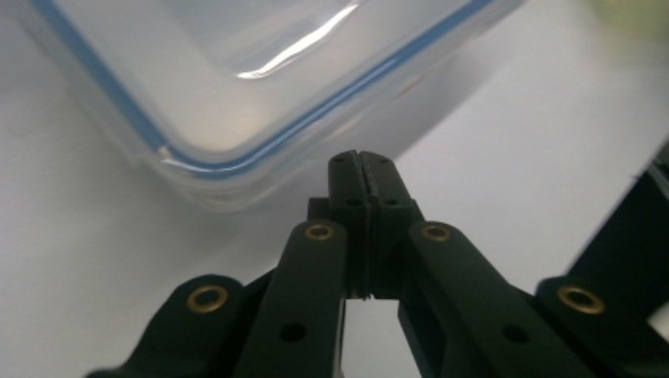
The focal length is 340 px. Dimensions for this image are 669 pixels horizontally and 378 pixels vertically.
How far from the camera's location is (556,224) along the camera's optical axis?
7.58 inches

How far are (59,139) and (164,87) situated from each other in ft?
0.151

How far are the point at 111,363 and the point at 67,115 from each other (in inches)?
3.88

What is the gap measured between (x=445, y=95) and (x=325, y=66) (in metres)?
0.071

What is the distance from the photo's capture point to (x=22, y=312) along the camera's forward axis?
11.8 cm

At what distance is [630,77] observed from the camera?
9.83 inches

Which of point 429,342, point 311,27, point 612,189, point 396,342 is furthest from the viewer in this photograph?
point 612,189

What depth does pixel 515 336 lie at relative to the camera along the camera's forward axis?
0.173 feet

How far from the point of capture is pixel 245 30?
0.172 m

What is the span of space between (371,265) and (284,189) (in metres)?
0.077

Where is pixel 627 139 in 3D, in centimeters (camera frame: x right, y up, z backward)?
(19.8, 3.4, -23.0)

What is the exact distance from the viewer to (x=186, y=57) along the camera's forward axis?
160 millimetres

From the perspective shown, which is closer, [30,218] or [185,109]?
[30,218]

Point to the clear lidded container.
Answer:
(237, 87)

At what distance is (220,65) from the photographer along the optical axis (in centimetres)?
16.3

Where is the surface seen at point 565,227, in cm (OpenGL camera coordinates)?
(13.2, -2.2, -19.4)

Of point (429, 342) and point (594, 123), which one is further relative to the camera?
point (594, 123)

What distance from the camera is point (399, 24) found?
0.661 feet
